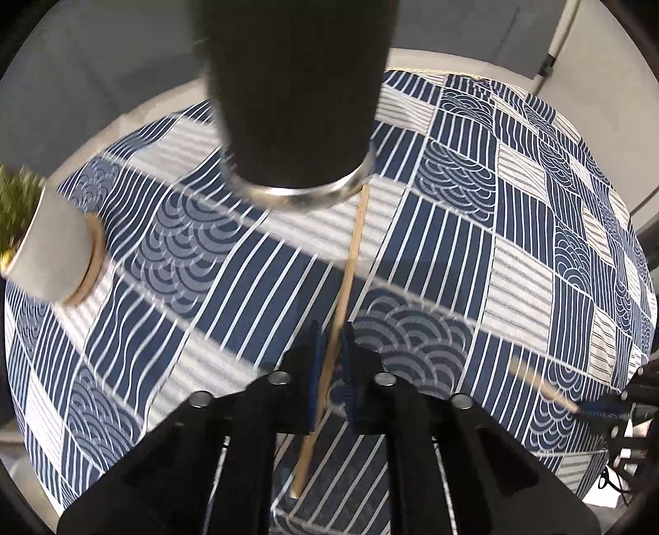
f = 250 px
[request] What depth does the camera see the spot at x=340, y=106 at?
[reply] 10.3cm
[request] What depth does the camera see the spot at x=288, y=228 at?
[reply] 15.0cm
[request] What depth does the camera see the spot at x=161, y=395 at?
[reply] 10.8cm
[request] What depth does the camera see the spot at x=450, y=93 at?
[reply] 23.9cm
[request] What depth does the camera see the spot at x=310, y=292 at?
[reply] 13.7cm
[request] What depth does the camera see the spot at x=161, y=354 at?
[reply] 11.7cm
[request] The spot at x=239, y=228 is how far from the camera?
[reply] 14.7cm
